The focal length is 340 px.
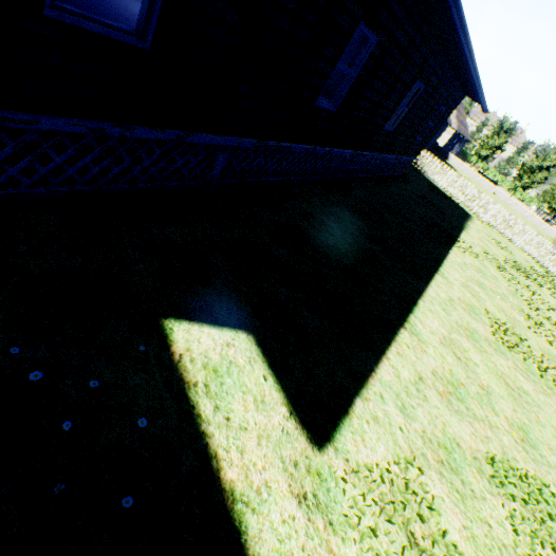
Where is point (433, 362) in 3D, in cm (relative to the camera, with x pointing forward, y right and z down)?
(597, 278, 149)

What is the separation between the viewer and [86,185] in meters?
4.50

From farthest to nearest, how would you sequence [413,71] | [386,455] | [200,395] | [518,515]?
[413,71] > [518,515] > [386,455] > [200,395]

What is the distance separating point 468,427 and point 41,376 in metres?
5.54

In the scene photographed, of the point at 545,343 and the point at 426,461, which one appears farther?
the point at 545,343

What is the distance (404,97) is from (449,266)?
17.8 ft

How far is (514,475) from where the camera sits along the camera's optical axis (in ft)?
15.8

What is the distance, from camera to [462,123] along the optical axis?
57698mm

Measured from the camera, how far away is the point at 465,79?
11.6 m

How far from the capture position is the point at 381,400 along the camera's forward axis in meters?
4.58

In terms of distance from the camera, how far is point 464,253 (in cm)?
1272

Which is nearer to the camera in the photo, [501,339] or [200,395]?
[200,395]

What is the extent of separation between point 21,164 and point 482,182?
5200 cm

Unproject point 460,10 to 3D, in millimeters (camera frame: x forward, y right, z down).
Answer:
(5467, 3040, -4459)

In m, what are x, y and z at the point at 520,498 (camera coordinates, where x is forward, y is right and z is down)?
(4.55, 3.29, 2.98)

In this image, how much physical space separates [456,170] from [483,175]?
39.4 ft

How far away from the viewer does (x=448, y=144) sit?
2085 inches

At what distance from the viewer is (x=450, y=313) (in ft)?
26.0

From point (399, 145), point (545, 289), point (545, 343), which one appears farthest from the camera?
point (545, 289)

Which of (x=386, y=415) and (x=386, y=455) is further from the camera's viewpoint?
(x=386, y=415)

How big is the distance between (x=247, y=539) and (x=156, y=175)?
4.76 metres

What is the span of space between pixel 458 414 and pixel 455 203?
61.3 feet

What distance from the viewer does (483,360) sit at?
23.0 feet
